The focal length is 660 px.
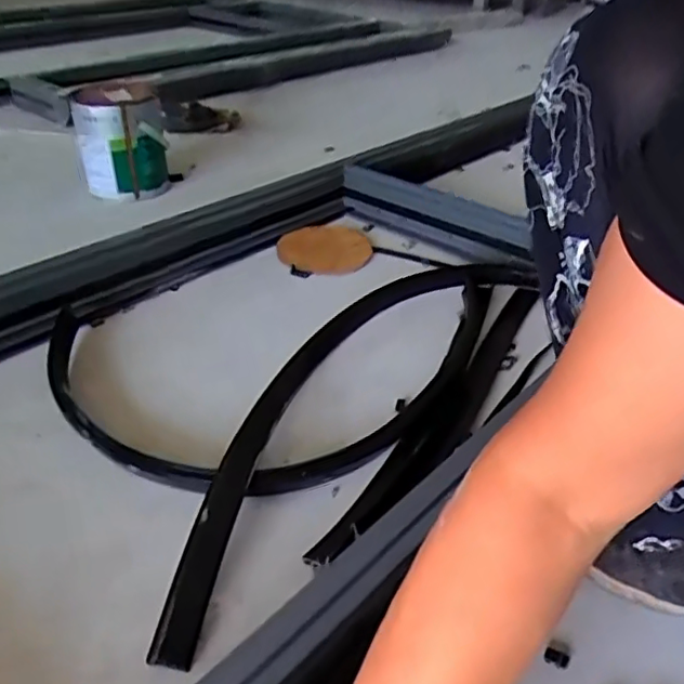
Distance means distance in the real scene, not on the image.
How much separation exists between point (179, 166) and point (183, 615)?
42.69 inches

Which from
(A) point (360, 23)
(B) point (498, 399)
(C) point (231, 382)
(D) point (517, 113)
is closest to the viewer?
(B) point (498, 399)

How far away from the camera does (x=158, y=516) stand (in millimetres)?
596

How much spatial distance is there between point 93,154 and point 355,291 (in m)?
0.518

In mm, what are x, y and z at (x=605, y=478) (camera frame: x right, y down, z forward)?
(116, 60, 289)

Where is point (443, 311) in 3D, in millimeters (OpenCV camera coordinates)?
(140, -43, 911)

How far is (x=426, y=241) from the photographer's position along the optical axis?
1.067 meters

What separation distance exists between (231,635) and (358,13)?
8.119 ft

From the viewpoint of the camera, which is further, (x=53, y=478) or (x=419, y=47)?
(x=419, y=47)

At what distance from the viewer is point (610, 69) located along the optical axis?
0.292 m

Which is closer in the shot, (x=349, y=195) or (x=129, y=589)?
(x=129, y=589)

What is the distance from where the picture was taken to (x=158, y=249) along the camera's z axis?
90.9 cm

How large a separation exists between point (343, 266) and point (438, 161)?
0.433m

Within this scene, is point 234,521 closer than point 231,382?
Yes

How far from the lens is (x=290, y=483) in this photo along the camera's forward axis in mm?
614

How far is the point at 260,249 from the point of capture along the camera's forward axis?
1075 mm

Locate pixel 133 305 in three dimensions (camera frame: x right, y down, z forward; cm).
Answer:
(-28.5, -5.0, 90.2)

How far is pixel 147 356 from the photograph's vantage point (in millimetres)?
881

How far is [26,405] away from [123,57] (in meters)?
1.639

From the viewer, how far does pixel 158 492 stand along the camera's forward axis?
0.611 meters

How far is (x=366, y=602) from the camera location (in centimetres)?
44.8

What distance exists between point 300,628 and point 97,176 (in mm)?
971

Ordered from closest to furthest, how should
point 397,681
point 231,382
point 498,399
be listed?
point 397,681
point 498,399
point 231,382
